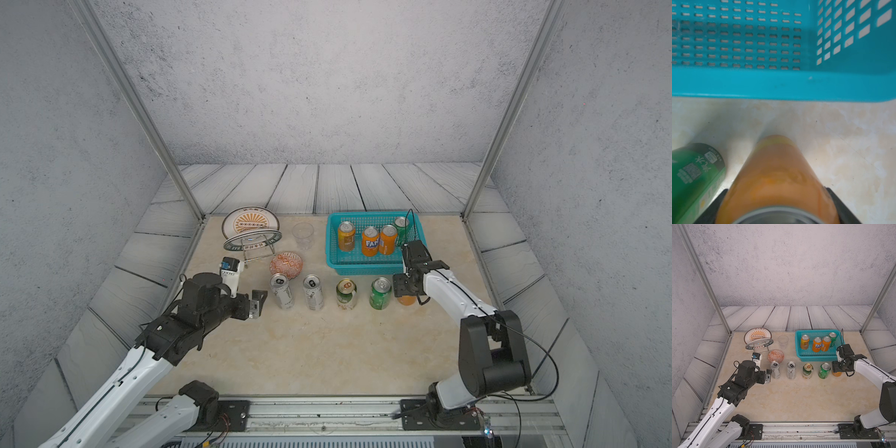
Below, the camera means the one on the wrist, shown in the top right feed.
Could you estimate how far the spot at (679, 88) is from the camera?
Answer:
Approx. 2.3 inches.
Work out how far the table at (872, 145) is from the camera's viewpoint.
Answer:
Approx. 7.1 inches.
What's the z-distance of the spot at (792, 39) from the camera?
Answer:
Approx. 6.5 inches.
